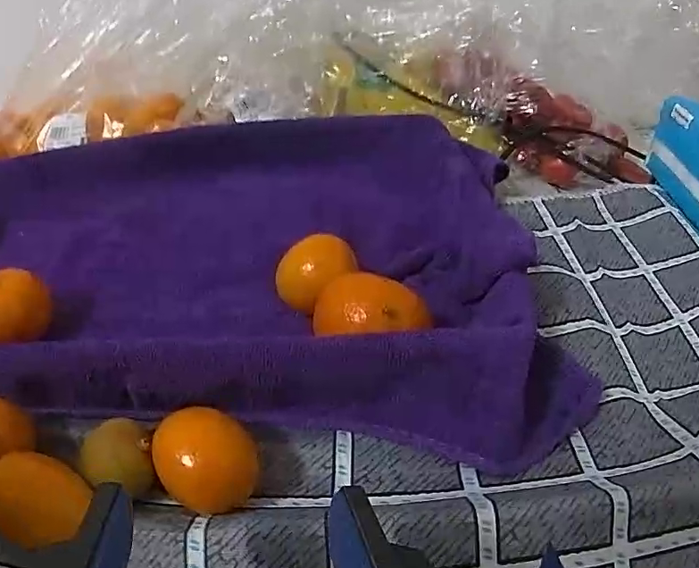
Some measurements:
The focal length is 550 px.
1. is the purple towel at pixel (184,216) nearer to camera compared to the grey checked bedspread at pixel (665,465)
No.
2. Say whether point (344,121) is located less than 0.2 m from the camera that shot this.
No.
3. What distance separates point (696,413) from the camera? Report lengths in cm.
18.2 cm.
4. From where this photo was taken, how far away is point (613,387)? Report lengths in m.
0.199 m.
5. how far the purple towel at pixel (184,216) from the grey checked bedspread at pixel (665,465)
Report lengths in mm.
270 mm.
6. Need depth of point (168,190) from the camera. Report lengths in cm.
33.1 cm.
